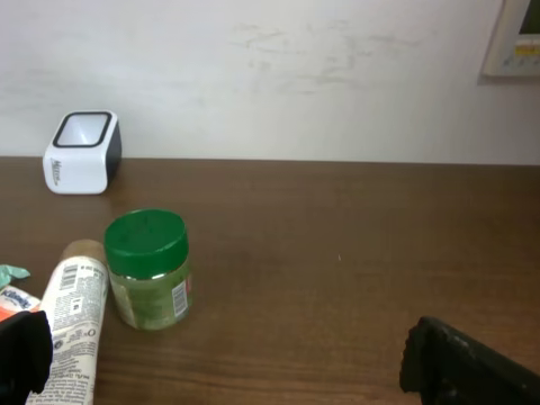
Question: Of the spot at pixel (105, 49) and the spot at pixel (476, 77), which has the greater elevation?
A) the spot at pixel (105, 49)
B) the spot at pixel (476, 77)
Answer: A

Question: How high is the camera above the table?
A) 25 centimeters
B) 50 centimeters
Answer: A

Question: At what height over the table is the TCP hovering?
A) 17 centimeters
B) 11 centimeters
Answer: A

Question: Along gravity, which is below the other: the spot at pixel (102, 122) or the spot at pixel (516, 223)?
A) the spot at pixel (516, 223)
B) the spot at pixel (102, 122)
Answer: A

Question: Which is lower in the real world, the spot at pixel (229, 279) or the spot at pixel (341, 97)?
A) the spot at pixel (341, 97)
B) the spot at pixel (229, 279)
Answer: B

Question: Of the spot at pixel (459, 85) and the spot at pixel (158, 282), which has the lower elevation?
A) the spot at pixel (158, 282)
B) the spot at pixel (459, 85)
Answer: A

